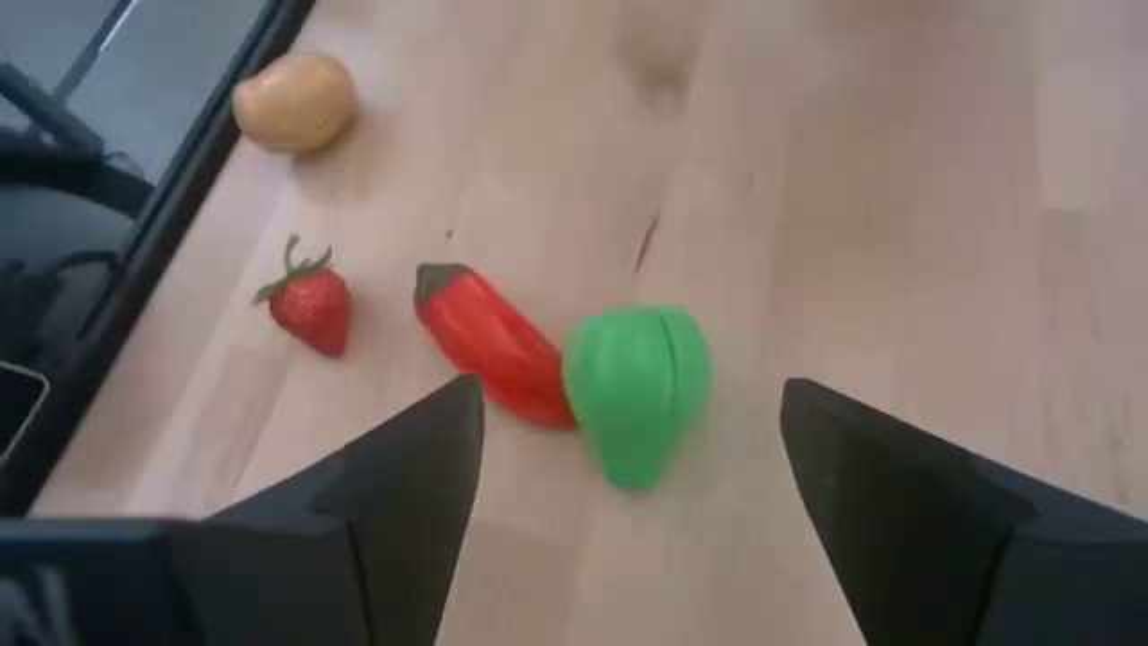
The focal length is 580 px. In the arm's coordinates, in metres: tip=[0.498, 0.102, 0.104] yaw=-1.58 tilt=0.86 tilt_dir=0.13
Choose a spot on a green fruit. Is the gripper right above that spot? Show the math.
Green fruit: pixel (637, 388)
Spot straight below the gripper: (653, 517)
Gap right in the image: about -0.001 m
Gap up in the image: about 0.033 m
Image right, in the arm's axes = (cos(yaw), sin(yaw)) = (cos(-1.58), sin(-1.58)) = (-0.009, -1.000)
Image up, in the arm's axes = (-sin(yaw), cos(yaw)) = (1.000, -0.009)
Move = gap right * image right + gap up * image up = -0.001 * (-0.009, -1.000) + 0.033 * (1.000, -0.009) = (0.033, 0.001) m
New position = tip + move = (0.498, 0.102) + (0.033, 0.001) = (0.531, 0.103) m
Length of the move = sqrt(0.033^2 + 0.001^2) = 0.033 m
Lined up (within 0.02 m)? 0.033 >= 0.02, so no
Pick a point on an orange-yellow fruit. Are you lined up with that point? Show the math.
Orange-yellow fruit: pixel (296, 101)
Spot straight below the gripper: (653, 517)
Gap right in the image: about -0.153 m
Gap up in the image: about 0.184 m
Image right, in the arm's axes = (cos(yaw), sin(yaw)) = (cos(-1.58), sin(-1.58)) = (-0.009, -1.000)
Image up, in the arm's axes = (-sin(yaw), cos(yaw)) = (1.000, -0.009)
Move = gap right * image right + gap up * image up = -0.153 * (-0.009, -1.000) + 0.184 * (1.000, -0.009) = (0.185, 0.151) m
New position = tip + move = (0.498, 0.102) + (0.185, 0.151) = (0.683, 0.253) m
Length of the move = sqrt(0.185^2 + 0.151^2) = 0.239 m
Lined up (within 0.02 m)? 0.239 >= 0.02, so no
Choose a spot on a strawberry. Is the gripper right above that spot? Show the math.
Strawberry: pixel (311, 305)
Spot straight below the gripper: (653, 517)
Gap right in the image: about -0.130 m
Gap up in the image: about 0.079 m
Image right, in the arm's axes = (cos(yaw), sin(yaw)) = (cos(-1.58), sin(-1.58)) = (-0.009, -1.000)
Image up, in the arm's axes = (-sin(yaw), cos(yaw)) = (1.000, -0.009)
Move = gap right * image right + gap up * image up = -0.130 * (-0.009, -1.000) + 0.079 * (1.000, -0.009) = (0.080, 0.129) m
New position = tip + move = (0.498, 0.102) + (0.080, 0.129) = (0.578, 0.231) m
Length of the move = sqrt(0.080^2 + 0.129^2) = 0.152 m
Lined up (within 0.02 m)? 0.152 >= 0.02, so no
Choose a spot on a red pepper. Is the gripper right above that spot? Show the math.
Red pepper: pixel (494, 343)
Spot straight below the gripper: (653, 517)
Gap right in the image: about -0.054 m
Gap up in the image: about 0.058 m
Image right, in the arm's axes = (cos(yaw), sin(yaw)) = (cos(-1.58), sin(-1.58)) = (-0.009, -1.000)
Image up, in the arm's axes = (-sin(yaw), cos(yaw)) = (1.000, -0.009)
Move = gap right * image right + gap up * image up = -0.054 * (-0.009, -1.000) + 0.058 * (1.000, -0.009) = (0.058, 0.053) m
New position = tip + move = (0.498, 0.102) + (0.058, 0.053) = (0.556, 0.155) m
Length of the move = sqrt(0.058^2 + 0.053^2) = 0.079 m
Lined up (within 0.02 m)? 0.079 >= 0.02, so no
